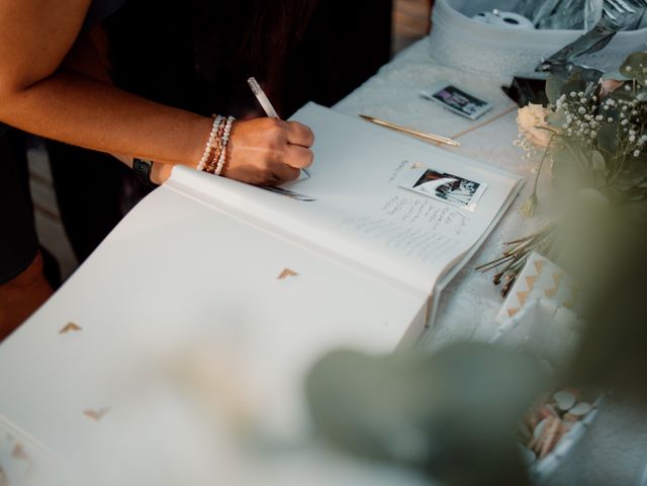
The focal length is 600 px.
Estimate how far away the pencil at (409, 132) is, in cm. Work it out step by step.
Opposite edges: (359, 117), (459, 145)
Physical size across the view ≈ 17.4 cm
Size in pixels = √((459 − 359)² + (145 − 117)²) = 104 px
Distance from the camera = focal length × physical size / size in pixels = 600 × 17.4 / 104 = 100.4 cm
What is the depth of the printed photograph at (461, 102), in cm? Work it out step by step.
Opposite edges: (437, 90), (484, 114)
Physical size across the view ≈ 9.7 cm
Size in pixels = √((484 − 437)² + (114 − 90)²) = 53 px
Distance from the camera = focal length × physical size / size in pixels = 600 × 9.7 / 53 = 109.8 cm
